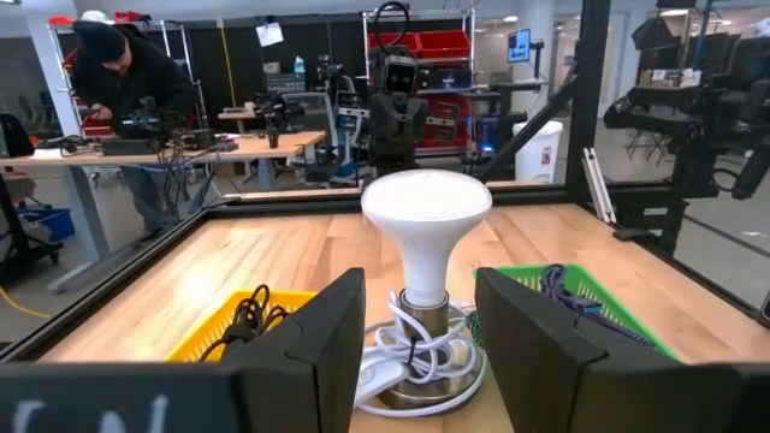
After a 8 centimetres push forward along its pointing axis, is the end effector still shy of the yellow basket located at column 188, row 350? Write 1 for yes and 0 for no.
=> 1
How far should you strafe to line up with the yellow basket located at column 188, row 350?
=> left by 17 centimetres
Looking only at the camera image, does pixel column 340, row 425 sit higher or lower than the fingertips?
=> lower
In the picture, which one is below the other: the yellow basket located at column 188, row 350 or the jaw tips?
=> the yellow basket located at column 188, row 350
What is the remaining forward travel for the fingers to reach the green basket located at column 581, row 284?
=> 24 centimetres
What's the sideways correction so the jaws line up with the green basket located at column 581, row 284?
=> right by 18 centimetres
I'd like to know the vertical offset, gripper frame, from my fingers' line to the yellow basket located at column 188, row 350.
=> down by 15 centimetres
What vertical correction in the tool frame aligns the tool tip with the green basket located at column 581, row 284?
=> down by 14 centimetres
